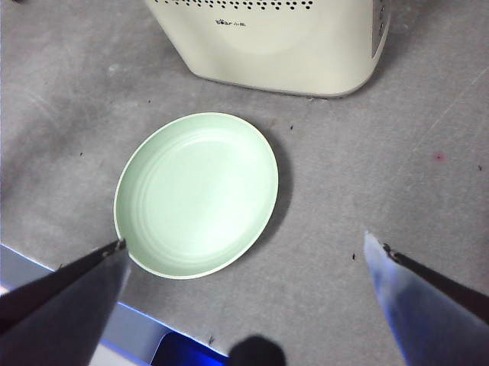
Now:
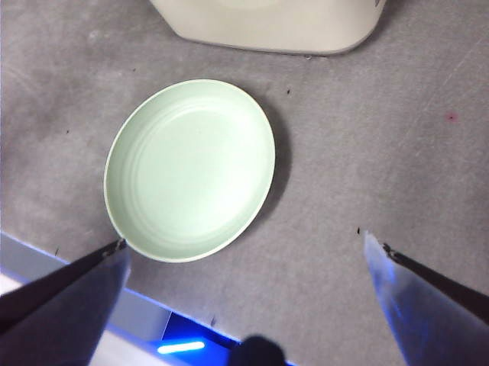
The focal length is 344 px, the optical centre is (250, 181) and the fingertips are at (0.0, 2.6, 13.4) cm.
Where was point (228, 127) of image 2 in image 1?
[235, 156]
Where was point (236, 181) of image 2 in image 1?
[240, 206]
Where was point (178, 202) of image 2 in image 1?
[183, 223]
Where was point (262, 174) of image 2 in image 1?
[264, 200]
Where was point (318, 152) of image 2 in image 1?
[318, 182]
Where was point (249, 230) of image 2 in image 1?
[250, 252]
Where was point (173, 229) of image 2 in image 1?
[177, 248]
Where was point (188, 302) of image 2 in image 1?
[187, 320]
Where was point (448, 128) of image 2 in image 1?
[436, 166]
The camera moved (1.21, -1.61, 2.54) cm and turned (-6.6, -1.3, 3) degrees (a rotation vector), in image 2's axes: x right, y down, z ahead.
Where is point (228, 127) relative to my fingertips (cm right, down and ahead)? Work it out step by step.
Same point in image 1: (235, 156)
Lens distortion: small
Without the rotation = (235, 156) rotated by (6.6, 1.3, -3) degrees = (240, 116)
Shift in x = 240 − 228 = 12 px
Pixels from centre = 240 − 250 = -10 px
Depth = (focal length × move right − pixels from centre × move ahead) ÷ shift = (344 × 1.21 − (-10) × 2.54) ÷ 12 = (416.24 − (-25.4)) ÷ 12 = 441.64 ÷ 12 = 36.8 cm
Right of the camera = (x − centre x) × depth ÷ focal length = (228 − 250) × 36.8 ÷ 344 = -2.4 cm
Down from the camera = (y − centre y) × depth ÷ focal length = (127 − 181) × 36.8 ÷ 344 = -5.8 cm
From the fingertips = (right, down, depth) − fingertips = (-2.4, -5.8, 36.8) − (0.0, 2.6, 13.4) = (-2.4, -8.4, 23.4) cm
Between the fingers? no
